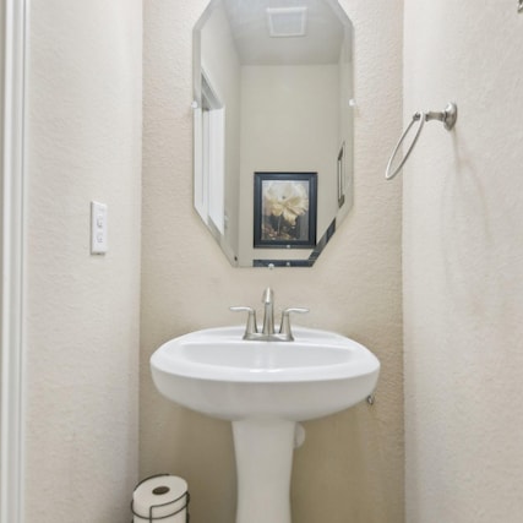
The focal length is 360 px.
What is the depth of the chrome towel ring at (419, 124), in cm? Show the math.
Opposite edges: (384, 170), (457, 109)
Actual size ~ 20.2 cm
Size in pixels = sqrt((457 - 384)**2 + (170 - 109)**2) = 95 px
Distance = focal length * actual size / size in pixels = 360 * 20.2 / 95 = 76.5 cm
